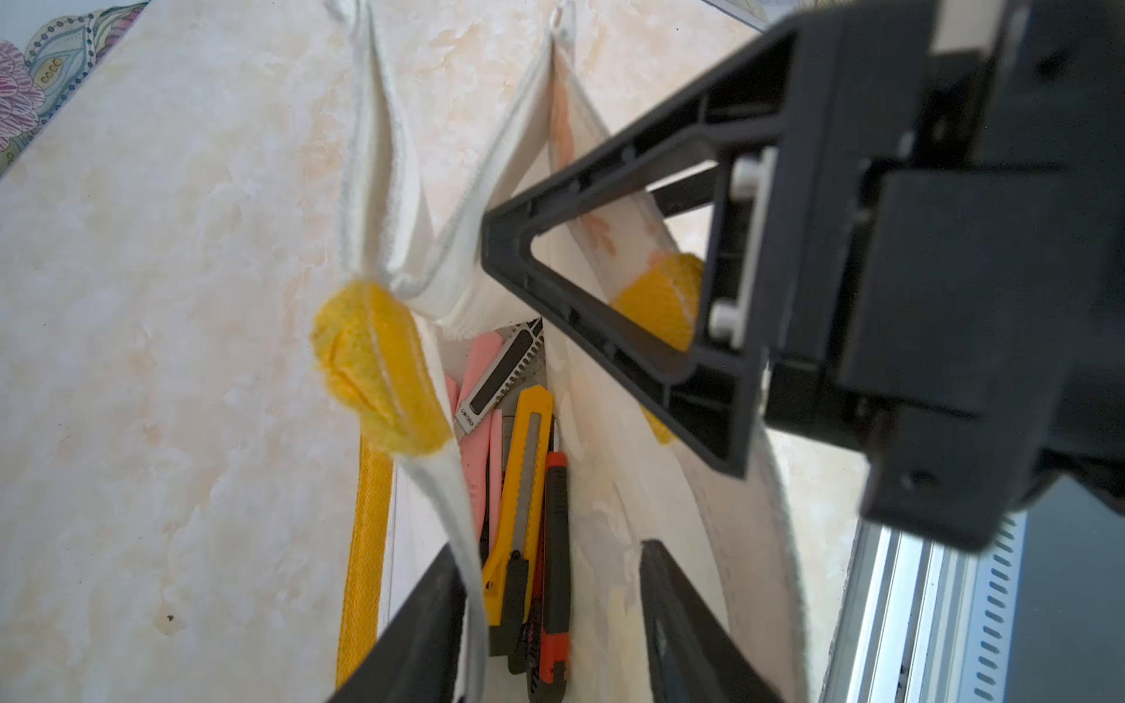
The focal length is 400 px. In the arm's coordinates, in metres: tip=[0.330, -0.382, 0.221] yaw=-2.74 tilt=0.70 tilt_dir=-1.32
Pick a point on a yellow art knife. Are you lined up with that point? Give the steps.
Yellow art knife: at (525, 480)
Where the gripper would land if lowered vertically: (526, 484)
Offset right in the picture: about -0.001 m
Offset up in the picture: about 0.003 m
Picture right, in the arm's axes = (cos(yaw), sin(yaw)) = (cos(-2.74), sin(-2.74)) = (-0.920, -0.391)
Picture up, in the arm's axes = (-sin(yaw), cos(yaw)) = (0.391, -0.920)
Move = offset right * picture right + offset up * picture up = -0.001 * (-0.920, -0.391) + 0.003 * (0.391, -0.920) = (0.002, -0.002) m
Target = tip + move = (0.330, -0.382) + (0.002, -0.002) = (0.332, -0.384) m
Distance to move = sqrt(0.002^2 + (-0.002)^2) = 0.003 m
Lined up (within 0.02 m)? 0.003 < 0.02, so yes
